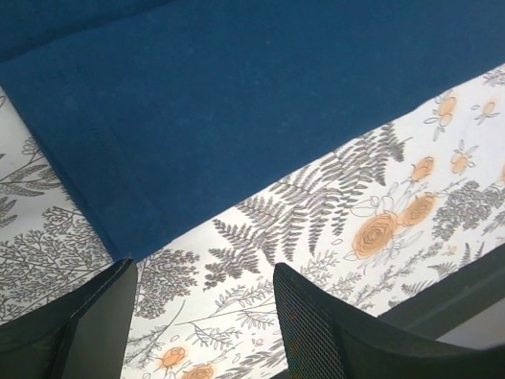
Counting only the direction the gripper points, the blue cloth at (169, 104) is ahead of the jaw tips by 64 mm.
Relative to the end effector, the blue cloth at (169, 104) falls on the left.
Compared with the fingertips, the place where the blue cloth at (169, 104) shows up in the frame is higher.
